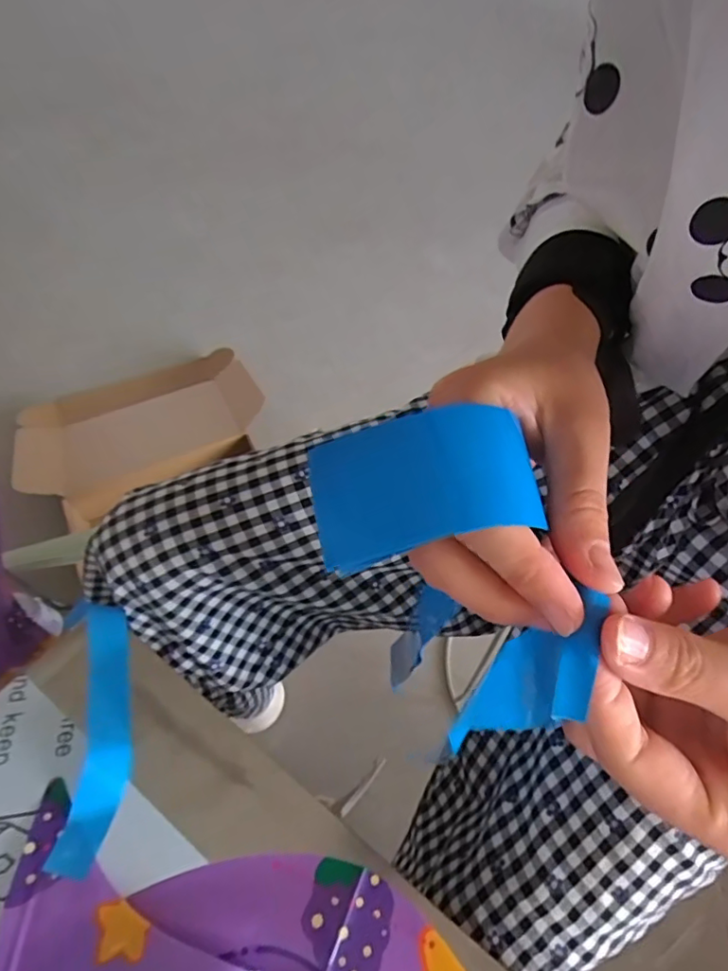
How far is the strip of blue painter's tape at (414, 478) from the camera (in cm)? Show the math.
Edges: (312, 509), (529, 460)
Physical size ≈ 6.6 cm
Apparent size = √((529 - 312)² + (509 - 460)²) = 222 px
Focal length ≈ 540 px
Depth = focal length × physical size / apparent size = 540 × 6.6 / 222 = 16.1 cm
